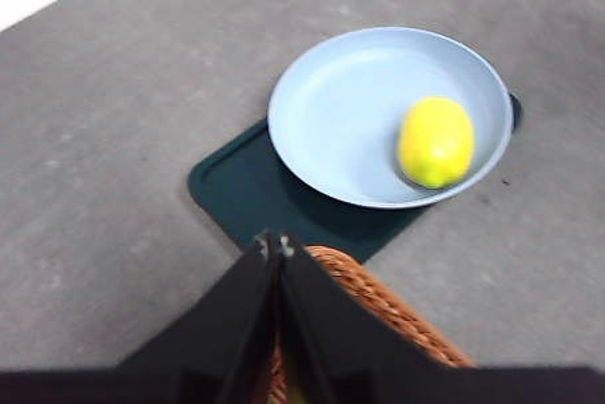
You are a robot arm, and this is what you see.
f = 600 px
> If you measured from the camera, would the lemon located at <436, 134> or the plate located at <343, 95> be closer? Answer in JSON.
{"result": "lemon"}
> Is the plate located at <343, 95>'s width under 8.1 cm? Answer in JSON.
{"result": false}
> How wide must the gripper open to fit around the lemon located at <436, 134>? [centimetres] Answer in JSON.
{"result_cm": 5.6}
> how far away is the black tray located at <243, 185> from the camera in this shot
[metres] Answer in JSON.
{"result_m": 0.518}
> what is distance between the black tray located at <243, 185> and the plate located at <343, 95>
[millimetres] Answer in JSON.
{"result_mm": 131}
